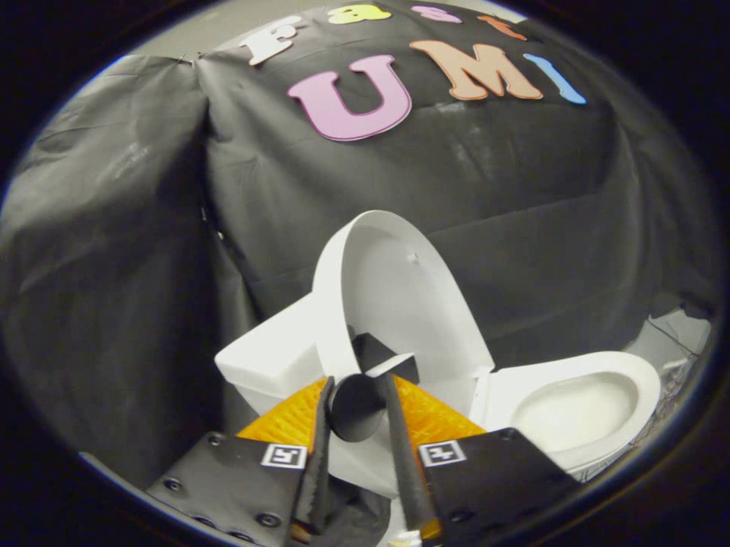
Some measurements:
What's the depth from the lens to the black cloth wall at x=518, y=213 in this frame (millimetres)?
Close to 541 mm.
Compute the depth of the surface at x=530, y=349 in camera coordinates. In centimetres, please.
I'd estimate 63.0 cm.
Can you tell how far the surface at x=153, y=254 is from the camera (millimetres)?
That's 390 mm.
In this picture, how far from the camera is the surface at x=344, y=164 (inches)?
About 22.9 in from the camera.
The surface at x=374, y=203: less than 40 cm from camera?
nope
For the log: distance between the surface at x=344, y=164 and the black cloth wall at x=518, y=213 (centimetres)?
approx 47.1 cm
